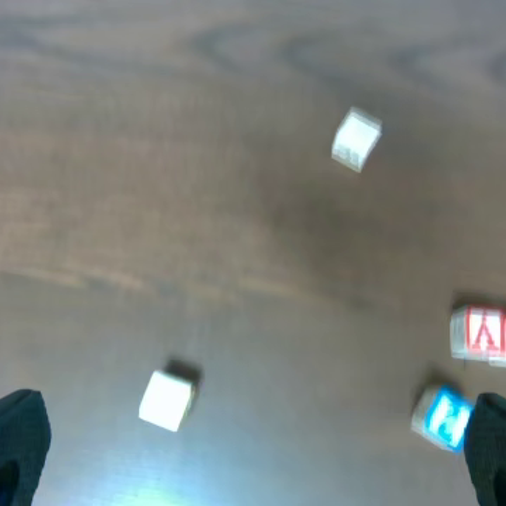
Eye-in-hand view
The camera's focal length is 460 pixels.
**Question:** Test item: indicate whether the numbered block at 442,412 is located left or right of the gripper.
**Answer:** right

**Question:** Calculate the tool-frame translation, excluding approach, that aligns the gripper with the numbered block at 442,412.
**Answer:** 13.5 cm right, 17.3 cm down

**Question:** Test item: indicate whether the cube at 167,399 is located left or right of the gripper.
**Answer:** left

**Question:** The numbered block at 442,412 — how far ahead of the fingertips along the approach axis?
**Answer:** 17.2 cm

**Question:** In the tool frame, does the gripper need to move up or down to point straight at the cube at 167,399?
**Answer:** down

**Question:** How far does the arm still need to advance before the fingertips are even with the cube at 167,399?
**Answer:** 18.1 cm

